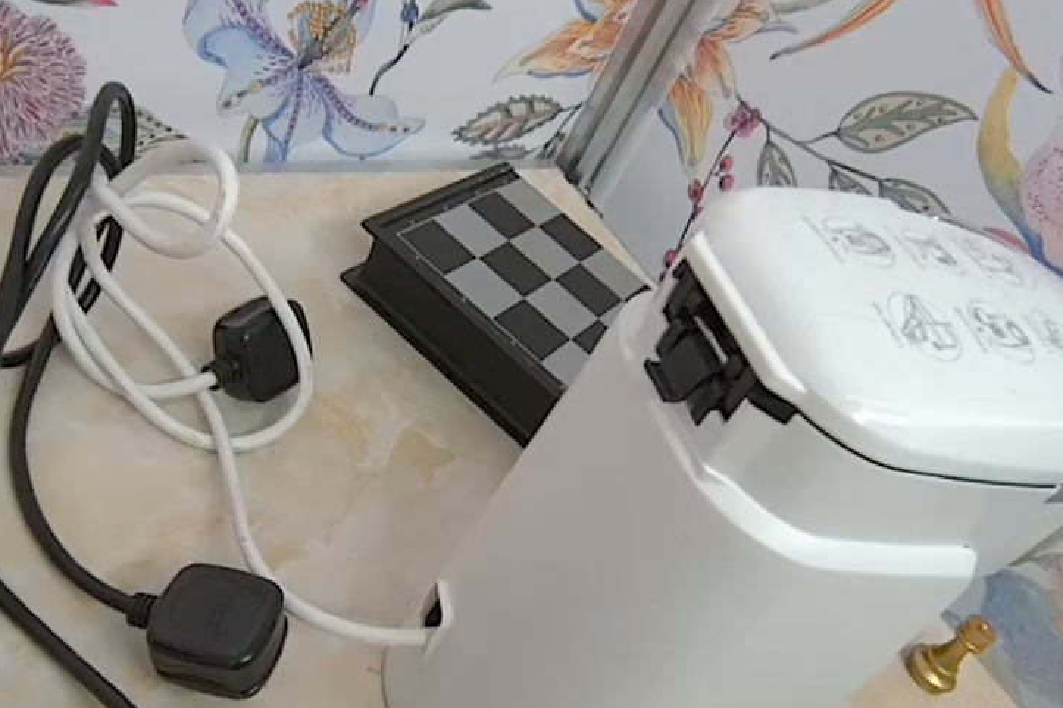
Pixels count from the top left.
Edge to edge, the black plug spans 0.049 m.
The black plug lies at roughly 0.348 m from the camera.
